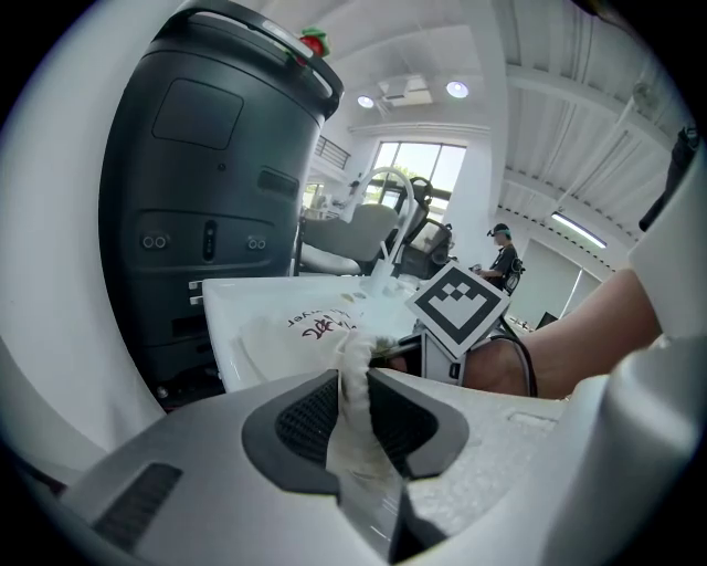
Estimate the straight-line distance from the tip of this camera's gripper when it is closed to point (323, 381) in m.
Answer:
0.034

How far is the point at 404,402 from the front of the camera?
68 millimetres

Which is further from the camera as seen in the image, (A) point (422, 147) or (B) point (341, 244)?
(A) point (422, 147)

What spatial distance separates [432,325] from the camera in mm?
118

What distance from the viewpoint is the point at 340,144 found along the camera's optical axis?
5518 millimetres

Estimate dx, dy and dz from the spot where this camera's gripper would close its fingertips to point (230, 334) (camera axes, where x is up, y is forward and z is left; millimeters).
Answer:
(-12, 73, 163)

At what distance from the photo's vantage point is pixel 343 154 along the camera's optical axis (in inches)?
229.93

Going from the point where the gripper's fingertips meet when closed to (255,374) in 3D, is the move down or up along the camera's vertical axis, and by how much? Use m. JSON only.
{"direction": "down", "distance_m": 0.044}

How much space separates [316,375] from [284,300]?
23.5 centimetres

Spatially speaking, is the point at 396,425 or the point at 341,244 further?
the point at 341,244

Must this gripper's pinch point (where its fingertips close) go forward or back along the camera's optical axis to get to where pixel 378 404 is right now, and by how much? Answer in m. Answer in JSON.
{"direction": "back", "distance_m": 0.022}

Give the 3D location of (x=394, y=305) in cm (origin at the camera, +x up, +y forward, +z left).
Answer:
(-7.5, 54.9, -14.8)

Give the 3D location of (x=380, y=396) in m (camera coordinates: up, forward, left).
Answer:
(-0.066, 0.086, -0.017)

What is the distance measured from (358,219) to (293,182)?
33.2 centimetres

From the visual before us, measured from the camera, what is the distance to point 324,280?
44.0 centimetres

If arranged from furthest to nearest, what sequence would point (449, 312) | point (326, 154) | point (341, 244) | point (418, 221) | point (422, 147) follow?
1. point (326, 154)
2. point (422, 147)
3. point (418, 221)
4. point (341, 244)
5. point (449, 312)

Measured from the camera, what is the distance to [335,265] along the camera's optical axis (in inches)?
33.85

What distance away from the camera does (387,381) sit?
85 mm

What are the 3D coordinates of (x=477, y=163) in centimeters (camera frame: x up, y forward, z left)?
(325.1, 327.1, -341.8)

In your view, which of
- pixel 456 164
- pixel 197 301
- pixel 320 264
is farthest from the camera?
pixel 456 164

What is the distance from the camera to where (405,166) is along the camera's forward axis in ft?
16.538

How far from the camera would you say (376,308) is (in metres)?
0.493

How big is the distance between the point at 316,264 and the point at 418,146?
257.71 inches

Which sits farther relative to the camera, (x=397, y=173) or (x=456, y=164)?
(x=456, y=164)

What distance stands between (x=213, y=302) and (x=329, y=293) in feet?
0.842

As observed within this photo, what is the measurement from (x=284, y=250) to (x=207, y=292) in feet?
0.959

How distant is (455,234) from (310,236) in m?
4.521
